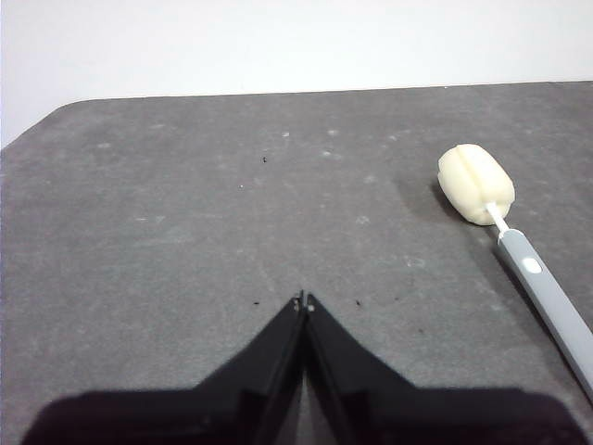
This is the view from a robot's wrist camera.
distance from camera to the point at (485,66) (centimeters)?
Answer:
71.8 cm
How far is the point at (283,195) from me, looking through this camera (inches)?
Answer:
16.7 in
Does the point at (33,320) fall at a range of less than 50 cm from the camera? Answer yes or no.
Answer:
yes
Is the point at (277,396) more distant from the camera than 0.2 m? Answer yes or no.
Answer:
no
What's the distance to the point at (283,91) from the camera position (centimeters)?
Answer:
71.6 cm
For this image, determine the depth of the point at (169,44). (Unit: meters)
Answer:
0.664 m
